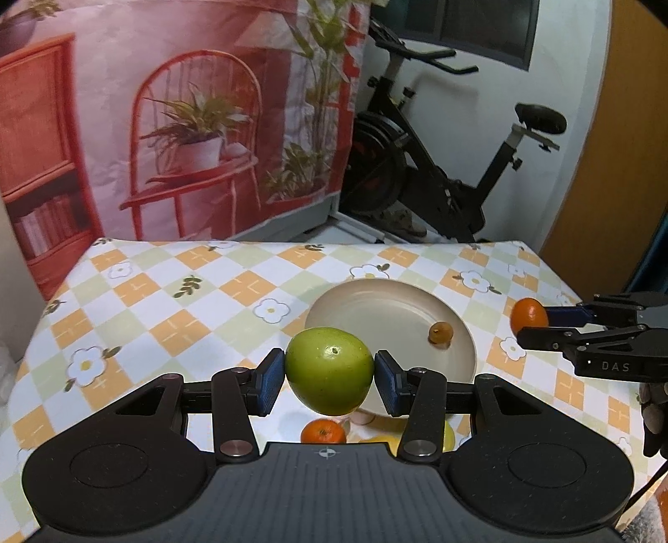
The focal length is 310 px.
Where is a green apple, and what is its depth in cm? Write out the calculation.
Position in the image: (328, 364)
Edge pixels: (285, 354), (369, 387)
Span in the image = √((369 − 285)² + (387 − 354)²) = 90 px
Actual span ≈ 4.3 cm
Depth = focal length × actual span ÷ span in the image = 310 × 4.3 ÷ 90 = 14.8 cm
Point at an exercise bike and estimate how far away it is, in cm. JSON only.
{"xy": [379, 178], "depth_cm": 135.5}
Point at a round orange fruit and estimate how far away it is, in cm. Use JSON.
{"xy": [527, 312], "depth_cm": 22.3}
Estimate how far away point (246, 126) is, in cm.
82.0
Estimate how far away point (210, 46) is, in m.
0.57
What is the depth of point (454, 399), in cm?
9.4
